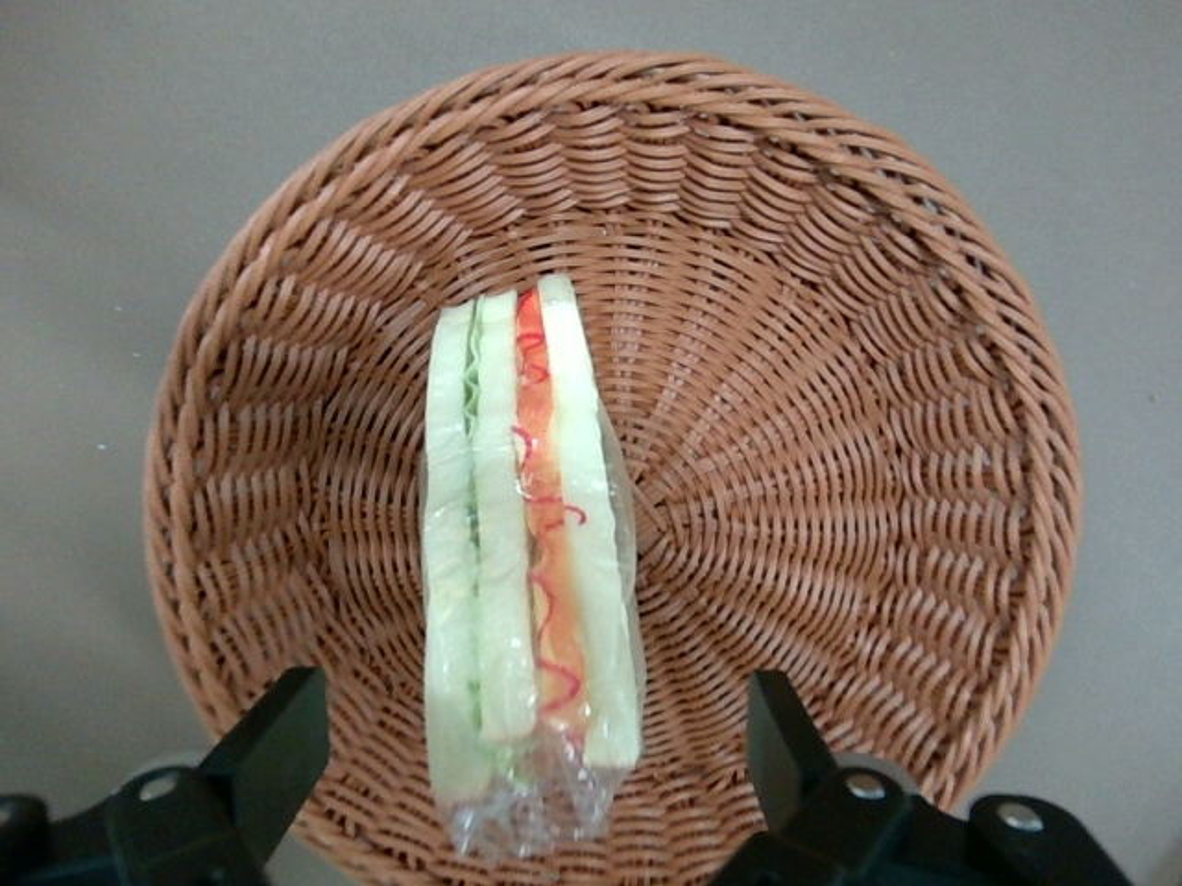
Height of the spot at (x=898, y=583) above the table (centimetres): 1.7
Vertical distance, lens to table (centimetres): 27.0
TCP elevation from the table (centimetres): 11.9
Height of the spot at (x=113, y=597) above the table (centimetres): 0.0
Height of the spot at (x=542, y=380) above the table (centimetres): 6.2
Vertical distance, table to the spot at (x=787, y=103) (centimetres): 5.7
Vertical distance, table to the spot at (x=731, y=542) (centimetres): 1.6
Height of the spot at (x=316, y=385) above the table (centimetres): 1.6
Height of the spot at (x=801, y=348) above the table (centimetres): 1.5
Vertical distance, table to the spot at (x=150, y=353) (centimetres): 0.0
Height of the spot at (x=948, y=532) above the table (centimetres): 3.2
